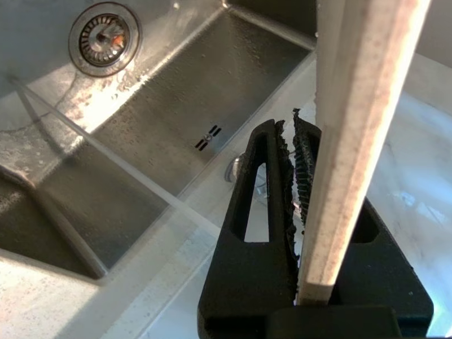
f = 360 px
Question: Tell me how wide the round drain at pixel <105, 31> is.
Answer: about 4.3 in

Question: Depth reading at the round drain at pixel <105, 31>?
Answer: about 21.1 in

